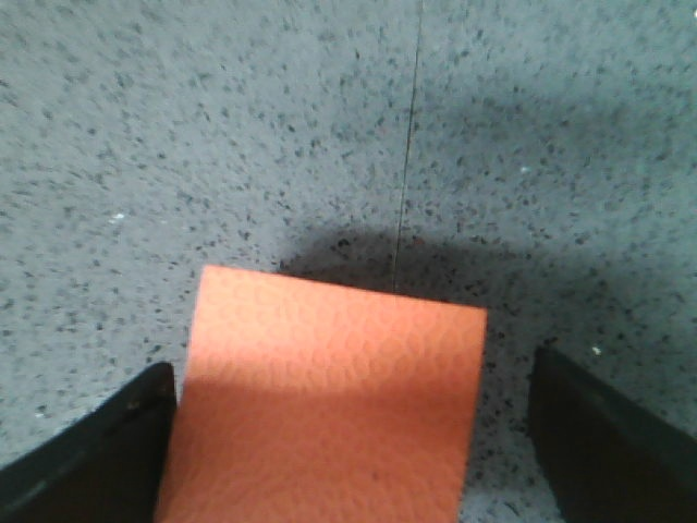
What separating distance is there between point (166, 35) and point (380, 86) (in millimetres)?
78

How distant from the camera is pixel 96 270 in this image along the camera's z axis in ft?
0.591

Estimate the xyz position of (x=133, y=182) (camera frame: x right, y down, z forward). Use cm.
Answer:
(-7.2, -2.3, 18.3)

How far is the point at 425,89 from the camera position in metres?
0.182

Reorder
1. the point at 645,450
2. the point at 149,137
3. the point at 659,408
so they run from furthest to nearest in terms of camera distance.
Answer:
the point at 149,137, the point at 659,408, the point at 645,450

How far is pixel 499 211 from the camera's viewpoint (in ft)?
0.573

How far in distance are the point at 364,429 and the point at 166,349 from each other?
103 millimetres

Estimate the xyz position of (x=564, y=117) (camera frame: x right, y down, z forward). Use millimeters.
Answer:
(72, -43, 178)

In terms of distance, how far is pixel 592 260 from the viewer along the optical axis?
6.73 inches

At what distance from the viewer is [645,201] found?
172mm

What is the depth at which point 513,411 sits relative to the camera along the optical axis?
0.546ft

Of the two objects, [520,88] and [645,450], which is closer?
[645,450]

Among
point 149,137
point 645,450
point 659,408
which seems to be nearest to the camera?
point 645,450

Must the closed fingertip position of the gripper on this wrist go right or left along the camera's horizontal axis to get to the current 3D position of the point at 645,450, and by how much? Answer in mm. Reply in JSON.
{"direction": "right", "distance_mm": 39}

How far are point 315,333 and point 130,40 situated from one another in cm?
14.8

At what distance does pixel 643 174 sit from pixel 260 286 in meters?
0.139

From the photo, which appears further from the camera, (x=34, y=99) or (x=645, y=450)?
(x=34, y=99)

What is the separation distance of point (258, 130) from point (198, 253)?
0.046 meters

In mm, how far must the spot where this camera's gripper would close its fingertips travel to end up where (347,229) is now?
71

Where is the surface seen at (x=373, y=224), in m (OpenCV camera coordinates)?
(0.009, -0.008, 0.176)

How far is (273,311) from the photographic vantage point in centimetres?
9.5

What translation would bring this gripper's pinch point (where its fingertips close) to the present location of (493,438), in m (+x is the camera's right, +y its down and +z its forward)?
(0.043, 0.026, 0.049)

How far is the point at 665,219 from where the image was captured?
171mm

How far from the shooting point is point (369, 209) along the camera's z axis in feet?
0.581

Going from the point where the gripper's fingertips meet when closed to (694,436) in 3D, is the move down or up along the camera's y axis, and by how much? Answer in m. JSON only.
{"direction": "down", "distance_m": 0.024}

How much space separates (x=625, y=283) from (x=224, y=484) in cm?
13.6
